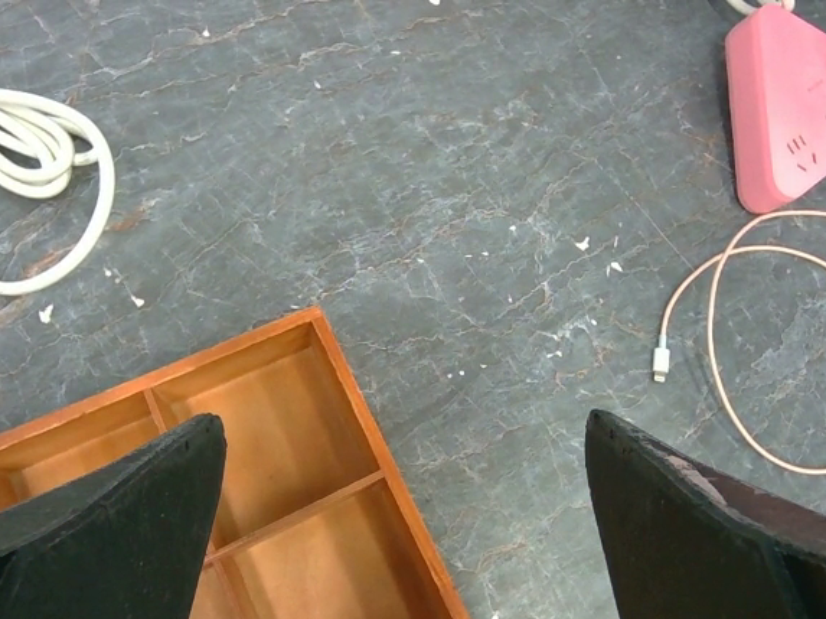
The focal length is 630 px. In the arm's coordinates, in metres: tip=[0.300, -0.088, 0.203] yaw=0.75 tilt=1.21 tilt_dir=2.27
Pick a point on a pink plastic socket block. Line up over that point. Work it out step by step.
Pink plastic socket block: at (802, 129)
Where the gripper would land: (365, 491)
Gap right in the image ≈ 0.280 m
Gap up in the image ≈ 0.231 m
Image right, in the arm's axes = (cos(yaw), sin(yaw)) = (cos(0.75), sin(0.75)) = (0.732, 0.682)
Image up, in the arm's axes = (-sin(yaw), cos(yaw)) = (-0.682, 0.732)
Move = gap right × image right + gap up × image up = 0.280 × (0.732, 0.682) + 0.231 × (-0.682, 0.732) = (0.047, 0.360) m
Goal = tip + move = (0.300, -0.088) + (0.047, 0.360) = (0.347, 0.272) m
Distance to move = √(0.047² + 0.360²) = 0.363 m
Lined up before the move (within 0.02 m)? 0.363 ≥ 0.02, so no
